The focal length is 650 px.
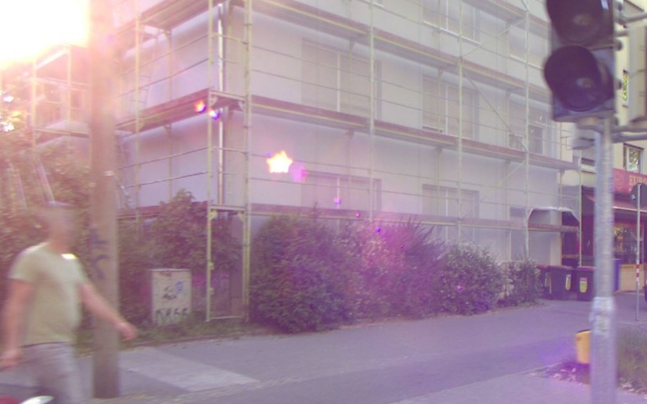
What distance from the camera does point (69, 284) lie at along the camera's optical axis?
4.53 m

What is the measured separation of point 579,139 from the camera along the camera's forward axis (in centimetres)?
438

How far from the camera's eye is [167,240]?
41.2 ft

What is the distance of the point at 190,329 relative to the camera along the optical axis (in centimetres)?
1138

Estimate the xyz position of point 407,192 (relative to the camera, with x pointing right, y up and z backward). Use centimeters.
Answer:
(213, 23, -1642)

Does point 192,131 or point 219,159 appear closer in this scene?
point 219,159

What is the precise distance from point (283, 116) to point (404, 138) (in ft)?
11.8

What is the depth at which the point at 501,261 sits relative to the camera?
17368 millimetres

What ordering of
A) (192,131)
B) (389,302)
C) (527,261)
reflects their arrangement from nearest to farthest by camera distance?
(389,302)
(192,131)
(527,261)

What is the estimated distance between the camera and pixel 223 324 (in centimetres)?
1185

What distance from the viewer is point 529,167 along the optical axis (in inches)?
786

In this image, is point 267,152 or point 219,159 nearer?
point 219,159

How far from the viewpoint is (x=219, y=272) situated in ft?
41.9

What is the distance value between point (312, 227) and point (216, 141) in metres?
2.92

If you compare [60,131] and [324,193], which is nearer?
[324,193]

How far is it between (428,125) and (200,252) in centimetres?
799

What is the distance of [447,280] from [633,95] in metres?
11.6

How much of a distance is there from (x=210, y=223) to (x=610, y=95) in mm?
9363

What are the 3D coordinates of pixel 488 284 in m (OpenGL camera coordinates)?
(4.09, -1.95, -15.77)

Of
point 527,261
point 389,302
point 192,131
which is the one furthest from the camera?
point 527,261

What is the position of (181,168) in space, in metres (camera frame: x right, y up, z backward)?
(-3.06, 0.69, -15.10)

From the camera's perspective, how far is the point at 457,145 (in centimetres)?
1658

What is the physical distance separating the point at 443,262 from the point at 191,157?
608 centimetres
